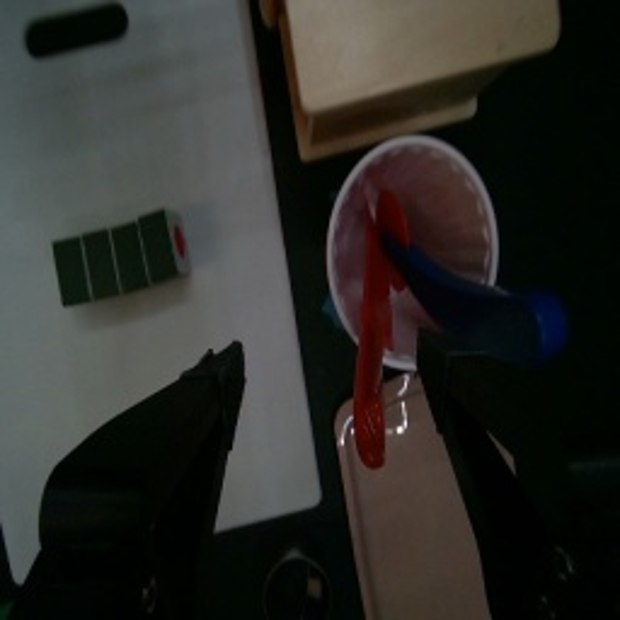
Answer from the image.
Query: Would you say pixel (490, 245) is behind pixel (333, 199), depth-wise, from the camera's view?
Result: No
Query: Would you say pixel (451, 492) is behind pixel (507, 342), depth-wise, from the camera's view?
Result: Yes
Query: How far off is pixel (236, 463) from whoever took this picture? Tell me briefly.
Result: The camera sees pixel (236, 463) at a depth of 0.330 m.
Query: Quick one: depth of pixel (325, 286)? Tell me briefly.
Result: The depth of pixel (325, 286) is 0.318 m.
Query: From the camera, how far is pixel (570, 354)? Tell me briefly.
Result: Looking through the camera, pixel (570, 354) is about 0.339 m away.
